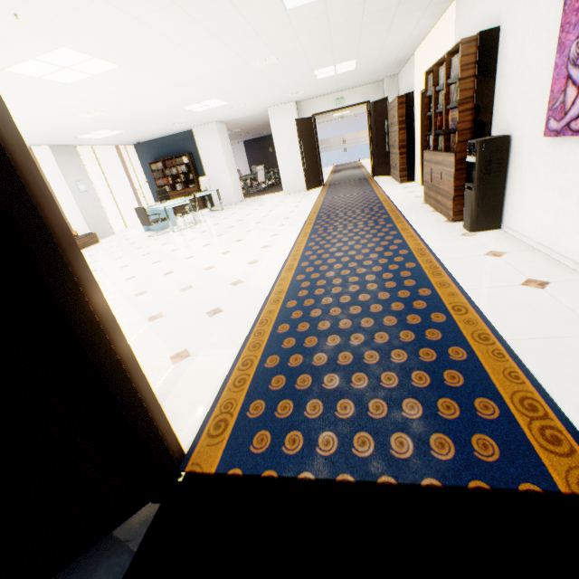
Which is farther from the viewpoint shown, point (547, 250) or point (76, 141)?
point (76, 141)

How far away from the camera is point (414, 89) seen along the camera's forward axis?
735 centimetres

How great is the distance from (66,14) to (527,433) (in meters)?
4.91

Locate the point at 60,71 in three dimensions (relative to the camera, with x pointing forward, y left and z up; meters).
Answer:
(3.98, 3.15, 3.00)

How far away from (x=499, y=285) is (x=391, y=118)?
8.13 meters

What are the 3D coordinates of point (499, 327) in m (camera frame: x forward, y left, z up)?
(2.04, -1.48, -0.27)

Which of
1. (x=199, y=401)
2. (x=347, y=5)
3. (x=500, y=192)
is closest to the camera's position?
(x=199, y=401)

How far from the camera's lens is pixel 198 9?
3.21 meters

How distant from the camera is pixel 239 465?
4.85ft

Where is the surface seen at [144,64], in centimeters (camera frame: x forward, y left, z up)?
(436, 219, 339)

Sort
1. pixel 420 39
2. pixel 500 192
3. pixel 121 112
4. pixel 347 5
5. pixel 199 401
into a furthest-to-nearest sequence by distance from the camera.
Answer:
pixel 121 112 > pixel 420 39 > pixel 347 5 > pixel 500 192 > pixel 199 401

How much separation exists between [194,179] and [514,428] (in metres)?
12.7

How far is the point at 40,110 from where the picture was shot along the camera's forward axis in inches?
214

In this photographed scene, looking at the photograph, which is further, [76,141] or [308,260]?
[76,141]

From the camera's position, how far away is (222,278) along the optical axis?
4.10 metres

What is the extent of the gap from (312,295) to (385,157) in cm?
922

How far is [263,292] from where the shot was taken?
3.38 meters

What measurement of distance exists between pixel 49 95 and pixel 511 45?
6.59 meters

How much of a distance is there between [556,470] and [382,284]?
1.95 m

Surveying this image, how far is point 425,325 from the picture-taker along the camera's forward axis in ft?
7.28

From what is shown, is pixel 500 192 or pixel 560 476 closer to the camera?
pixel 560 476

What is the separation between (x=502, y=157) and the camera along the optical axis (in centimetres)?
339

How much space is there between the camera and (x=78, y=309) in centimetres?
105
